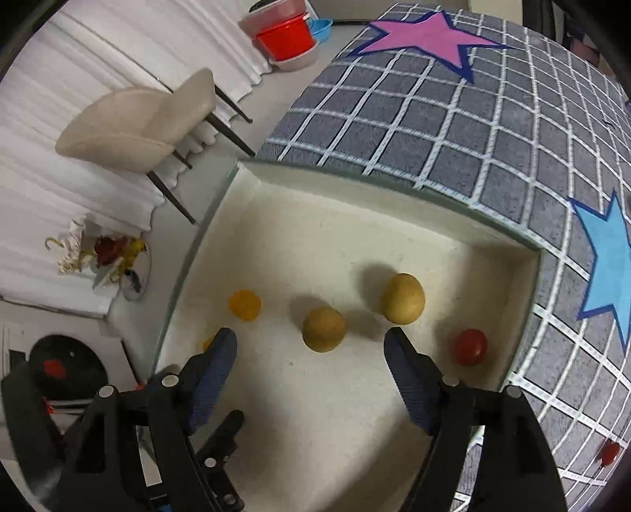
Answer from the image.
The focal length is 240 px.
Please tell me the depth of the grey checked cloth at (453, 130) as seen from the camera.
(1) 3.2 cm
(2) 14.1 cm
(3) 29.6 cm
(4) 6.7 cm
(2) 14.1 cm
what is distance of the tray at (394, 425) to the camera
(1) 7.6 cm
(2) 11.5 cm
(2) 11.5 cm
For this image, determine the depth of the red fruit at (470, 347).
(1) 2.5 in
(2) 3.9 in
(2) 3.9 in
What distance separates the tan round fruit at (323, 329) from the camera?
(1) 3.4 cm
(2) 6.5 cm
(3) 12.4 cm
(3) 12.4 cm
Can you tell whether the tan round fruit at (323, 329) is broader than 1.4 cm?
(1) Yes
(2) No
(1) Yes
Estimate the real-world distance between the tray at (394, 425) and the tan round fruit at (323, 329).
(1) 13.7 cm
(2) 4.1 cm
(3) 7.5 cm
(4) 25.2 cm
(3) 7.5 cm
